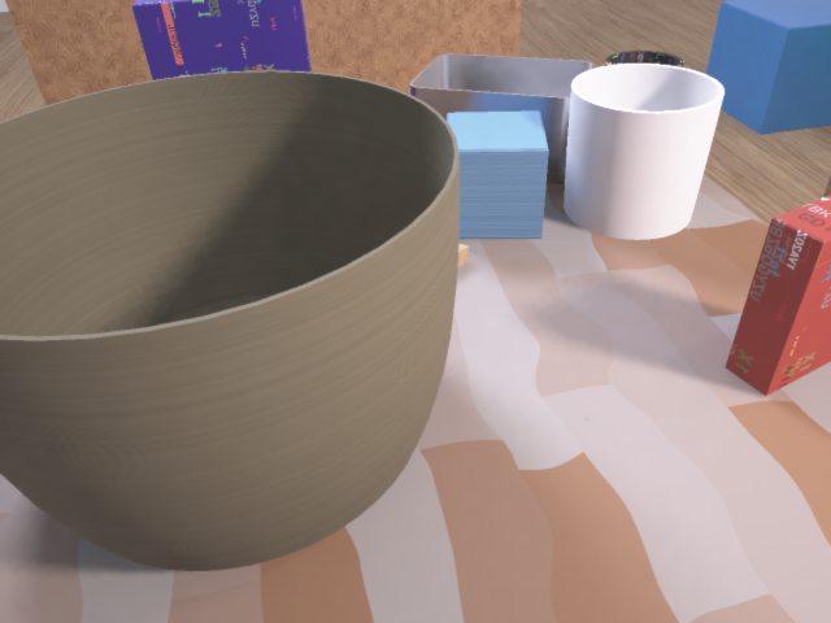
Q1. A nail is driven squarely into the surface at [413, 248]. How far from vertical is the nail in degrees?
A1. 90

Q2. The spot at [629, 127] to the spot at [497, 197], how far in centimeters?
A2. 8.1

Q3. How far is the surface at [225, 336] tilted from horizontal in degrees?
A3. 90

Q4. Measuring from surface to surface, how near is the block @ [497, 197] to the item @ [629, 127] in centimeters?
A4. 1.6

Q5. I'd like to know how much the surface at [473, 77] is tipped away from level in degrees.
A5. 90

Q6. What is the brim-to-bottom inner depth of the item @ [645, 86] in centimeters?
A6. 7.5

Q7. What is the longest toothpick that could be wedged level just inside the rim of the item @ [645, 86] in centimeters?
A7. 7.9

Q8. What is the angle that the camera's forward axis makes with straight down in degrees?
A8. 53

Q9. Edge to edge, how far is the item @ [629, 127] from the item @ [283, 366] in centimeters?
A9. 13.5

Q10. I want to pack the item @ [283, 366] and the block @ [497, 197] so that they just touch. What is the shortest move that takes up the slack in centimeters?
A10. 7.4

